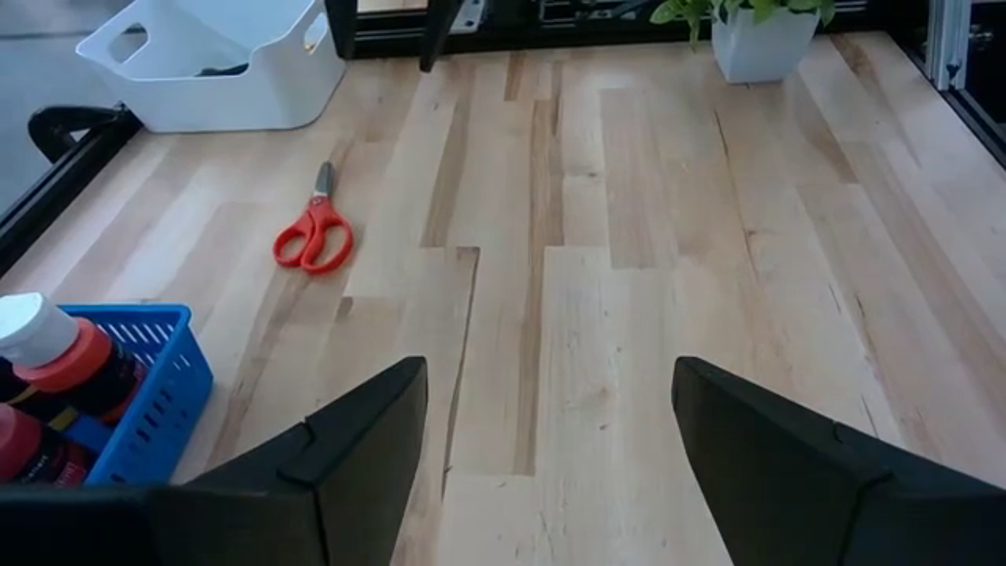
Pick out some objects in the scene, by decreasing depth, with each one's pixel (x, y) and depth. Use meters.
- white plastic bin: [178, 65], 0.527 m
- potted green plant: [753, 40], 0.405 m
- red scissors: [319, 214], 0.379 m
- paint bottle: [51, 409], 0.277 m
- blue plastic basket: [151, 436], 0.245 m
- paint bottle: [57, 352], 0.220 m

